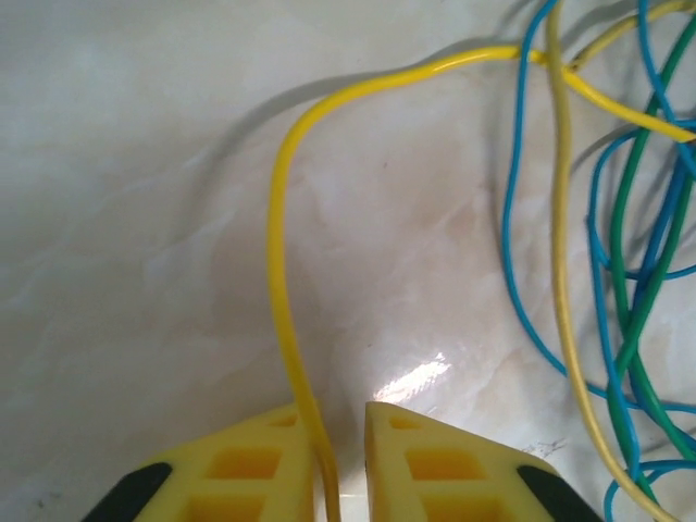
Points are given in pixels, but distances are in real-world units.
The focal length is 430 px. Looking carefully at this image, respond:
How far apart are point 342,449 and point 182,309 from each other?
0.048 metres

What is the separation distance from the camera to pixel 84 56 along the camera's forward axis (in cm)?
7.6

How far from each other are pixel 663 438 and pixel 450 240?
0.098 metres

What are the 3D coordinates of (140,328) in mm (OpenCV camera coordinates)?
(-39, 13, 83)

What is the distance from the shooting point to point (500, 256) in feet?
0.348

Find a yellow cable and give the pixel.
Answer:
(281, 273)

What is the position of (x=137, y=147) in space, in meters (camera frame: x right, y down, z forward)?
(-0.038, -0.022, 0.080)

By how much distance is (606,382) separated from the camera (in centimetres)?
12.1

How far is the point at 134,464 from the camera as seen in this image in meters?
0.085

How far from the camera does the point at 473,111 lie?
101 millimetres

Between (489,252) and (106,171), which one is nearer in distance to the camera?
(106,171)

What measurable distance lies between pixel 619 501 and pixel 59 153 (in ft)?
0.555

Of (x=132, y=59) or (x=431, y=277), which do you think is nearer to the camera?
(x=132, y=59)

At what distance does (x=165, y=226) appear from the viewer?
0.271 ft

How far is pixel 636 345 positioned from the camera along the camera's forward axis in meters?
0.113

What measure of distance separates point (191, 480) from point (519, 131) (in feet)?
0.327

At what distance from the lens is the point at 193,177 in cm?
8.3
